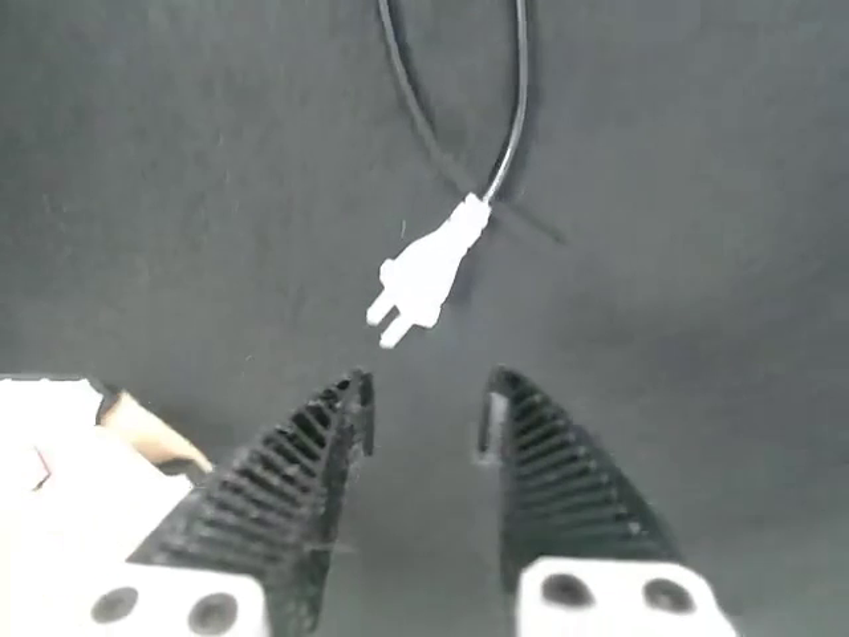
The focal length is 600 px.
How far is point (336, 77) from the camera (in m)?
0.17
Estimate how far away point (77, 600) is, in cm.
7.3
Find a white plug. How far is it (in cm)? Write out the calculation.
Pixel: (417, 279)
Opposite edges: (398, 255), (452, 283)
Apparent size = sqrt((452 - 398)**2 + (283 - 255)**2) = 61 px
Physical size ~ 2.1 cm
Distance = focal length * physical size / apparent size = 600 * 2.1 / 61 = 20.7 cm
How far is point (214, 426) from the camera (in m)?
0.23
